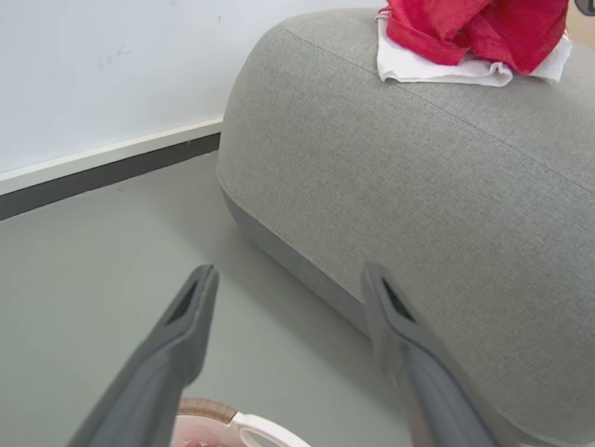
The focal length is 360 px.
1. From this vantage point, how far off is the red garment @ [470, 12], in mm? Tell me briefly.
Roughly 325 millimetres.
2. distance from the red garment @ [470, 12] to the white cloth @ [433, 71], in mm? Tell me briefly.
Roughly 54 millimetres in a straight line.
3. the depth at pixel [30, 358], in mm? Tell me briefly.
363 millimetres or so.
4. How far into the scene is the seat @ [506, 224], counting from the camera, in mm? Tell me briefly.
306 millimetres or so.
5. closer to camera: the white cloth @ [433, 71] or pixel [71, 201]? Answer in a sentence.
The closer one is the white cloth @ [433, 71].
6. distance camera pixel [588, 68]
In mm, please. Tell me briefly.
Depth: 421 millimetres.
7. Quick check: how far is pixel [588, 68] from pixel [408, 76], in mm? Tell me briefly.
247 millimetres
8. what depth is pixel [129, 321] at
In mm, please. Tell me briefly.
Maybe 432 millimetres.
